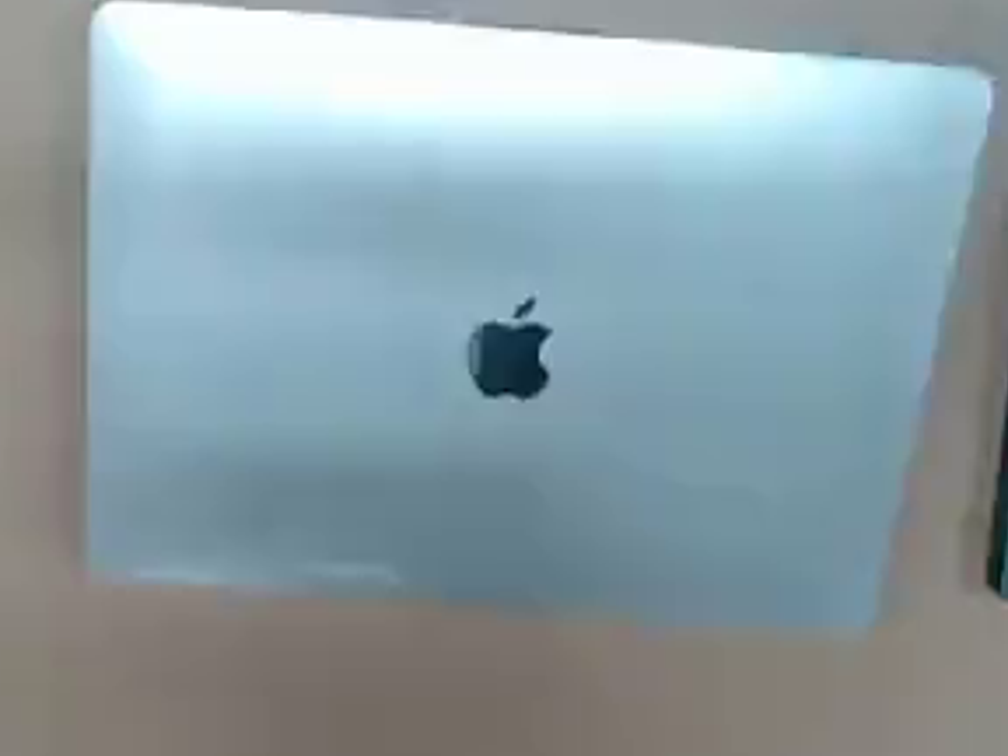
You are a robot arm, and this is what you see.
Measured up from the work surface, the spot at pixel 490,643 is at 0mm.
